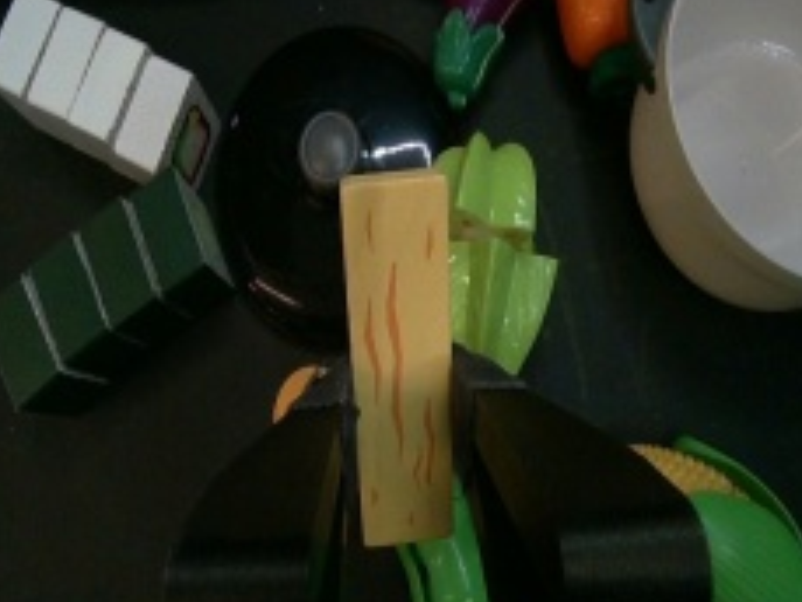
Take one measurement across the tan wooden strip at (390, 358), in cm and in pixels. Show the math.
Physical span ≈ 2.2 cm
Edge pixels: (351, 358), (450, 358)
Span in pixels = 450 - 351 = 99 px
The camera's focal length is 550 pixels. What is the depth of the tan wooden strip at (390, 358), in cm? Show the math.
Distance from the camera = focal length * physical span / span in pixels = 550 * 2.2 / 99 = 12.2 cm
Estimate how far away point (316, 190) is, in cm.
22.8
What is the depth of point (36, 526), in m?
0.235
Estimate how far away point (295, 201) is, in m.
0.241
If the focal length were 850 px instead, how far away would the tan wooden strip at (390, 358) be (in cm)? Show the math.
Distance from the camera = focal length * physical span / span in pixels = 850 * 2.2 / 99 = 18.9 cm
